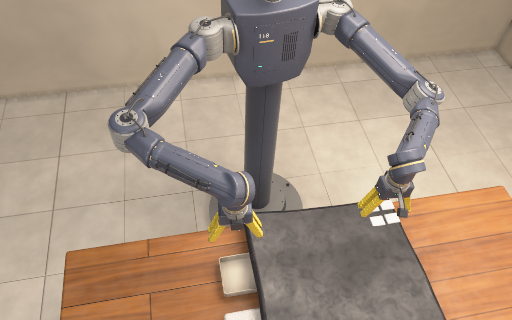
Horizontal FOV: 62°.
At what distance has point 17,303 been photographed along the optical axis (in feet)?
6.960

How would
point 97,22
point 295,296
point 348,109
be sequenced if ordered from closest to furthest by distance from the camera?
point 295,296
point 97,22
point 348,109

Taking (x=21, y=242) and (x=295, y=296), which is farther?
(x=21, y=242)

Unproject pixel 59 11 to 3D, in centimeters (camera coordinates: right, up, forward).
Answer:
(-118.7, 89.7, 258.5)

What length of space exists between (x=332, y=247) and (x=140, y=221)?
1.323 m

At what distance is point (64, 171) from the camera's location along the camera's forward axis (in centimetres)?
263.0

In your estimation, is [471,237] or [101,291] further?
[471,237]

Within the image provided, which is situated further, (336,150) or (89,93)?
(89,93)

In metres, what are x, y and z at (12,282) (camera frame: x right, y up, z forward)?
(-1.244, -0.626, 2.186)

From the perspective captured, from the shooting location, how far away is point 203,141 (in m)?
2.819

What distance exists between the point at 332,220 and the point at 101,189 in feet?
5.136

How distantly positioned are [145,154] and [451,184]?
2.182 metres

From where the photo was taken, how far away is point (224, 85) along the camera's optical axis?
3165 millimetres

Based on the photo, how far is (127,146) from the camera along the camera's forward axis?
113.5 centimetres

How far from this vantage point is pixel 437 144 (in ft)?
9.428

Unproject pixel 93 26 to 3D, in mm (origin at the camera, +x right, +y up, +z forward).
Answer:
(-1027, 843, 2704)

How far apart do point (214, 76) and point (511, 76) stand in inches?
90.98

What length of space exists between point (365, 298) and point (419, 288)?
0.621 ft

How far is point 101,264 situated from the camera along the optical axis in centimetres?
146.1

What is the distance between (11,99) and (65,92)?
0.362m

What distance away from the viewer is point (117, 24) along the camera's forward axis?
2.724 metres

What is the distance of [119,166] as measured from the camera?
266.8cm

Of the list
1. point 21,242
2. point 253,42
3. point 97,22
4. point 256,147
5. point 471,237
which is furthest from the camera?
point 97,22
